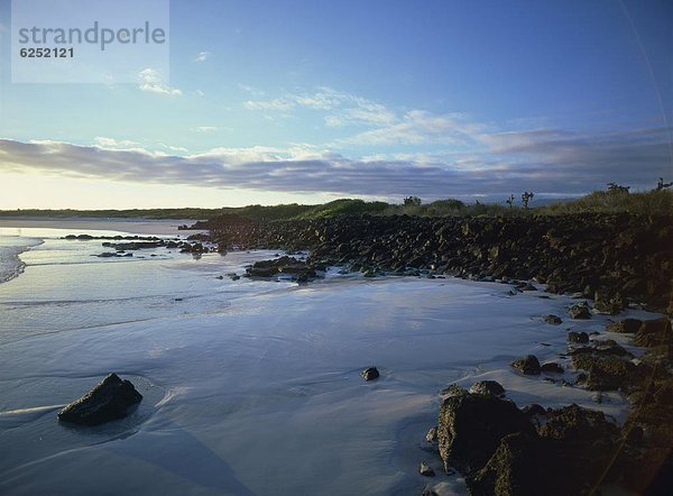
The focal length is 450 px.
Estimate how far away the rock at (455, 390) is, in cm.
421.5
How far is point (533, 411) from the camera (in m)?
3.59
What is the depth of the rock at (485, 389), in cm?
405.9
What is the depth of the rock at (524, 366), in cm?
466.4
